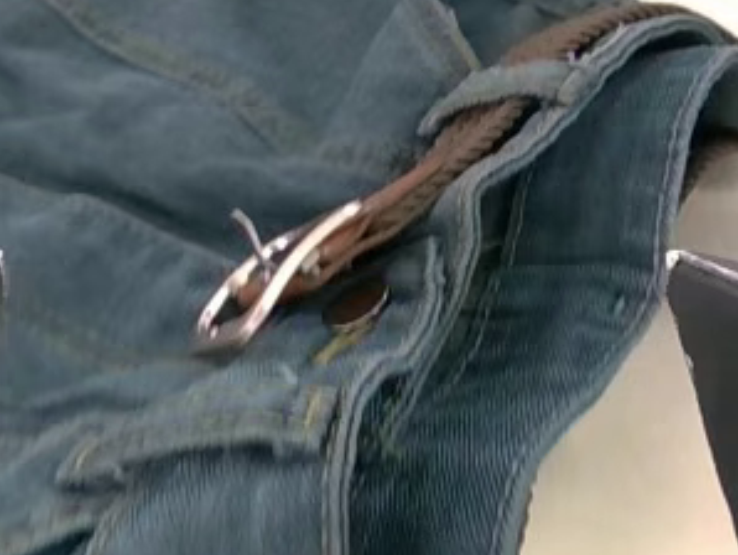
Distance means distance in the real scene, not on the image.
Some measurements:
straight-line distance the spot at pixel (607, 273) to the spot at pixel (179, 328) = 4 inches
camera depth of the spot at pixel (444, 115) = 10 inches
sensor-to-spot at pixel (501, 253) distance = 9 inches
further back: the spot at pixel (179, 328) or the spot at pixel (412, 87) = The spot at pixel (412, 87)
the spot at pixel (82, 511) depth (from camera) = 7 inches
